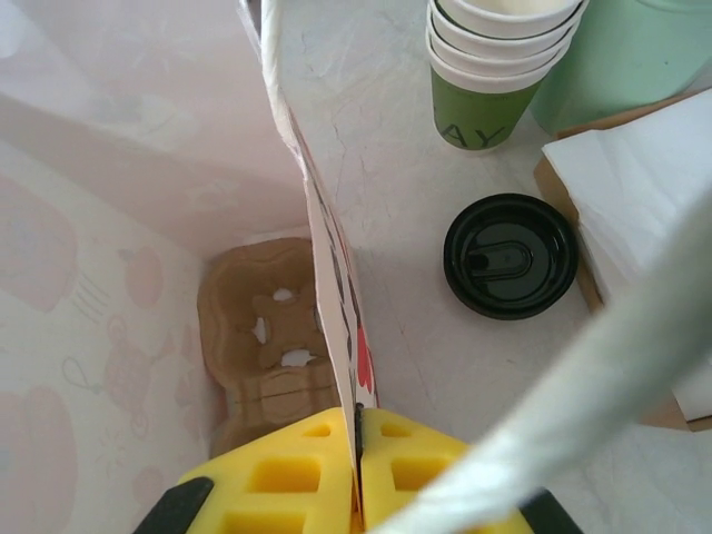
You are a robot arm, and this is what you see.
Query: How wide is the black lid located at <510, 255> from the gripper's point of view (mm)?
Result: 89 mm
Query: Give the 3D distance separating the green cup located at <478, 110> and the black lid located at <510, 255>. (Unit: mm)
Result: 105 mm
